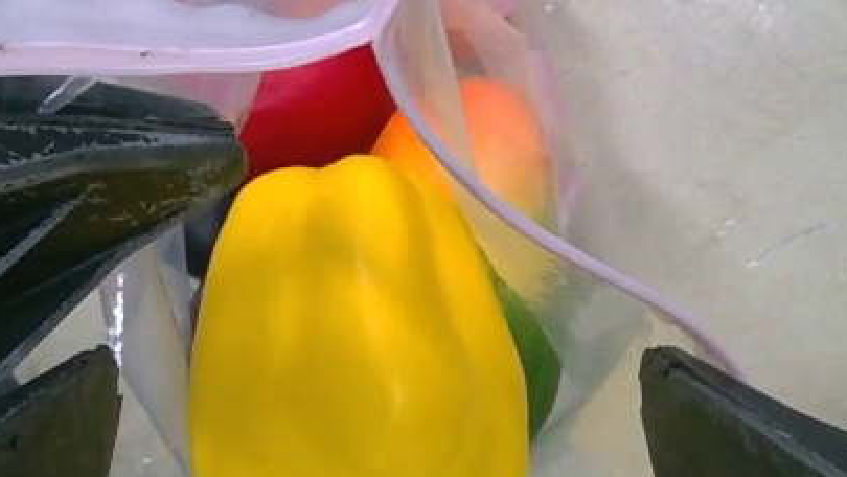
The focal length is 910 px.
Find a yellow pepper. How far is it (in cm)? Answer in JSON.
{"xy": [358, 390], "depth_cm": 17.9}
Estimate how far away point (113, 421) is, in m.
0.142
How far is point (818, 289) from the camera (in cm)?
32.0
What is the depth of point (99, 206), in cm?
14.7
